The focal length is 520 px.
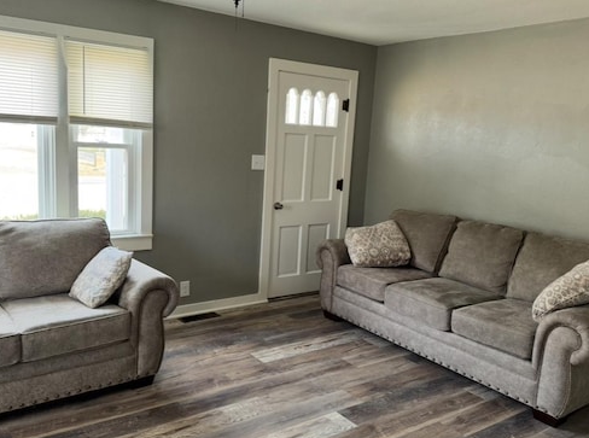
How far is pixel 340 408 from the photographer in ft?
9.62

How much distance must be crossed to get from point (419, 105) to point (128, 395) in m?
3.46

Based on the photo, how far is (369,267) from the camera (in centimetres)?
417

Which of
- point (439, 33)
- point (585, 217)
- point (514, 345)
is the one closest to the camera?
point (514, 345)

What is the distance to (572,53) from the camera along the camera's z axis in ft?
12.2

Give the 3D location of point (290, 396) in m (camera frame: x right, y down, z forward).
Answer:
(-0.03, 1.04, 3.03)

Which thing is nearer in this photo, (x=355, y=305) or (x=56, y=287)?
(x=56, y=287)

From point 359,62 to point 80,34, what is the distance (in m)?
2.58

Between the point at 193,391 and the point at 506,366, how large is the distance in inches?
72.1

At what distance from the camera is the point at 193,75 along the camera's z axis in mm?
4000

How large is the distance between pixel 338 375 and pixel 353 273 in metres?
0.97

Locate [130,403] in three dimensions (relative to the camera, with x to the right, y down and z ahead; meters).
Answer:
(-0.90, 1.02, 2.84)

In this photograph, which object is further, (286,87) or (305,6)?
(286,87)

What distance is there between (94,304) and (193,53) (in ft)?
6.85

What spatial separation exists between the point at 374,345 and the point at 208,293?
1.44 metres

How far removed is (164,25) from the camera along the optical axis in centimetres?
380

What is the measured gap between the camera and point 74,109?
3476 mm

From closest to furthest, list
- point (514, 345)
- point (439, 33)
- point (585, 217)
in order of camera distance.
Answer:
1. point (514, 345)
2. point (585, 217)
3. point (439, 33)

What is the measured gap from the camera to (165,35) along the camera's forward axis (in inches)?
150

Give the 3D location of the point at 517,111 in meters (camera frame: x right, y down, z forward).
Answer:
(1.71, -0.82, 4.04)

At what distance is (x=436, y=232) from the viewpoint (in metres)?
4.27

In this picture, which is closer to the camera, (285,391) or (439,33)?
(285,391)

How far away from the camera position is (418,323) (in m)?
3.58
